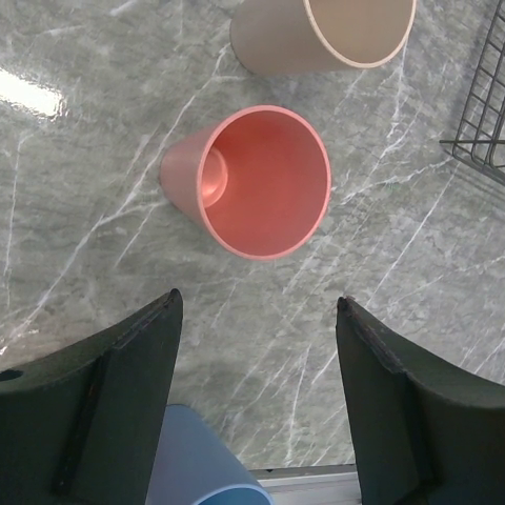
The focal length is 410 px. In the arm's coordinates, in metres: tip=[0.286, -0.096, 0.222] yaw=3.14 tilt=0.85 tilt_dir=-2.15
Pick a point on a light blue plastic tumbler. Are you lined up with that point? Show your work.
Light blue plastic tumbler: pixel (196, 470)
Going straight down, the gripper lands at: (129, 232)
Error right in the picture ≈ 0.014 m
Error up in the picture ≈ -0.156 m
Picture right, in the arm's axes = (cos(yaw), sin(yaw)) = (cos(3.14), sin(3.14)) = (-1.000, 0.002)
Picture up, in the arm's axes = (-sin(yaw), cos(yaw)) = (-0.002, -1.000)
Move = error right × picture right + error up × picture up = 0.014 × (-1.000, 0.002) + (-0.156) × (-0.002, -1.000) = (-0.014, 0.156) m
New position = tip + move = (0.286, -0.096) + (-0.014, 0.156) = (0.272, 0.060) m
Length of the move = √((-0.014)² + 0.156²) = 0.157 m
Lined up (within 0.02 m)? 0.157 ≥ 0.02, so no
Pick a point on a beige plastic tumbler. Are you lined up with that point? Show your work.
Beige plastic tumbler: pixel (278, 36)
Going straight down, the gripper lands at: (129, 232)
Error right in the picture ≈ 0.082 m
Error up in the picture ≈ 0.134 m
Picture right, in the arm's axes = (cos(yaw), sin(yaw)) = (cos(3.14), sin(3.14)) = (-1.000, 0.002)
Picture up, in the arm's axes = (-sin(yaw), cos(yaw)) = (-0.002, -1.000)
Move = error right × picture right + error up × picture up = 0.082 × (-1.000, 0.002) + 0.134 × (-0.002, -1.000) = (-0.082, -0.134) m
New position = tip + move = (0.286, -0.096) + (-0.082, -0.134) = (0.204, -0.230) m
Length of the move = √((-0.082)² + (-0.134)²) = 0.157 m
Lined up (within 0.02 m)? 0.157 ≥ 0.02, so no
